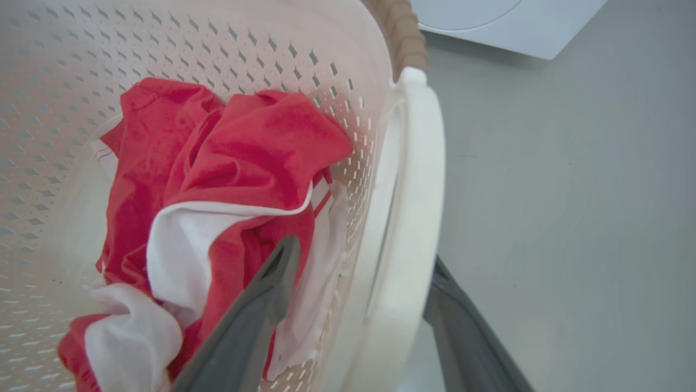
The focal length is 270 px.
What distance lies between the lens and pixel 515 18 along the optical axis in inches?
7.83

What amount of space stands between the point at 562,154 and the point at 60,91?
38.8 cm

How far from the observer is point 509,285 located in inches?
7.55

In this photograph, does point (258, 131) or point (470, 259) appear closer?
point (258, 131)

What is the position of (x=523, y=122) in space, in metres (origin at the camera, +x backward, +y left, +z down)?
(-0.218, -0.144, -0.078)

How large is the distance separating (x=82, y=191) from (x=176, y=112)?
0.10m

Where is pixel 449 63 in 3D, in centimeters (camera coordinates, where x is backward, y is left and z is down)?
(-23.2, -8.8, -13.4)

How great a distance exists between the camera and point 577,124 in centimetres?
21.6

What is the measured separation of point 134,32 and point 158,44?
0.053 ft

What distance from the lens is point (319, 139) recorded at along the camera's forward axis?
0.475 feet

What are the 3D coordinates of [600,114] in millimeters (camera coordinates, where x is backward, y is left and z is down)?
(-217, -210, -86)

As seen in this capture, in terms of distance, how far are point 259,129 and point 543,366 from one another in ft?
0.78

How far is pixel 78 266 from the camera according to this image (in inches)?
7.87

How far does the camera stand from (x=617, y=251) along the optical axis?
0.19 meters

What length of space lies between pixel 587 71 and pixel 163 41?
335 mm

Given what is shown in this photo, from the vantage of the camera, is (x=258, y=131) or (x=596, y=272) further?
(x=596, y=272)

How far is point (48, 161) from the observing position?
189mm

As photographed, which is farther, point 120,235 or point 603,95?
point 603,95

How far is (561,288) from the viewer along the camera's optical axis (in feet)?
0.62

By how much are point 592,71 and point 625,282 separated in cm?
18.0

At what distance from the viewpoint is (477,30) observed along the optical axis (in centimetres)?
21.5
